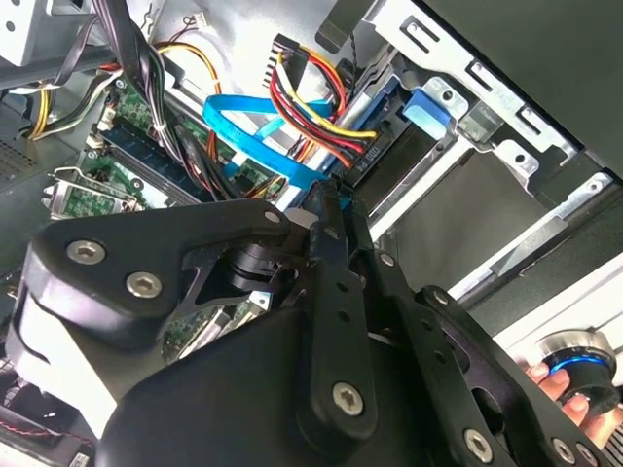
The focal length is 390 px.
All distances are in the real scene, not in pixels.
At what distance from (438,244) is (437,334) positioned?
6.28 inches

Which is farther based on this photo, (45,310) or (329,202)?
(329,202)

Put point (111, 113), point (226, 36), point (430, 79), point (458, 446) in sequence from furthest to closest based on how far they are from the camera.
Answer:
point (111, 113)
point (226, 36)
point (430, 79)
point (458, 446)

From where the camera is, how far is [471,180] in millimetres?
252

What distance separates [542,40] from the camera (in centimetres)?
10.7

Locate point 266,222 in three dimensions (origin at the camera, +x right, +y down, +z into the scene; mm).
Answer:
(-12, -3, 107)

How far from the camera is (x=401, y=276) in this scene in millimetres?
119

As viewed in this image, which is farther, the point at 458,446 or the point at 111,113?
the point at 111,113

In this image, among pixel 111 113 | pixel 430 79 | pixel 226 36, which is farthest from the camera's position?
pixel 111 113

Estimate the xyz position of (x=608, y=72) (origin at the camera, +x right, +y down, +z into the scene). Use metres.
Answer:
(0.085, -0.045, 0.109)

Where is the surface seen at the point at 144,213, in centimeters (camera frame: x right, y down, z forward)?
(-3.7, -0.4, 8.5)

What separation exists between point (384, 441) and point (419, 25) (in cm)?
11.0

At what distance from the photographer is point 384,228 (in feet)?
0.545

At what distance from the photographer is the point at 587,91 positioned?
0.112 metres

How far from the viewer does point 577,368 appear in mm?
344

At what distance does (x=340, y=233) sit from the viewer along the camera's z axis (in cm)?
12.0

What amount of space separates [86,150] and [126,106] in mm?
69

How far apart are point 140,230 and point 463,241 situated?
18.4 centimetres

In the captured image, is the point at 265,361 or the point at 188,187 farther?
the point at 188,187

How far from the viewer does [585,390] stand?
33.5 cm

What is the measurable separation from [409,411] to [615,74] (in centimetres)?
11.0

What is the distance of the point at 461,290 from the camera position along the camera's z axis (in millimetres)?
160

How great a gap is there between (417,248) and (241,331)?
212 millimetres
